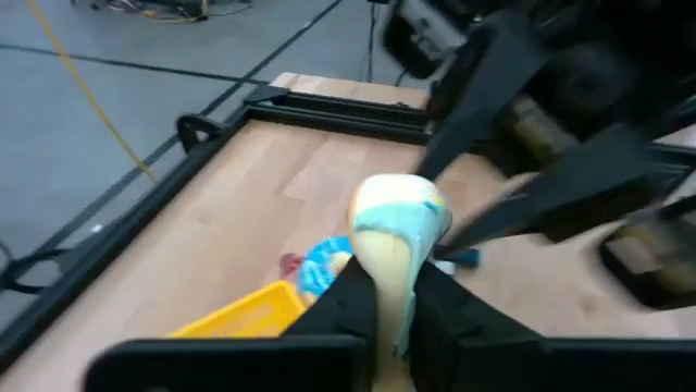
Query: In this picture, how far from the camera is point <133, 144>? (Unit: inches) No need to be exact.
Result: 81 in.
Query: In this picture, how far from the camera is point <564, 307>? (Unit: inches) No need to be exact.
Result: 13 in.
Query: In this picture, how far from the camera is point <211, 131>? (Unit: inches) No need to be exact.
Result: 20 in.
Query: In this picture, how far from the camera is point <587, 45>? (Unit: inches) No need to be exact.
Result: 5 in.
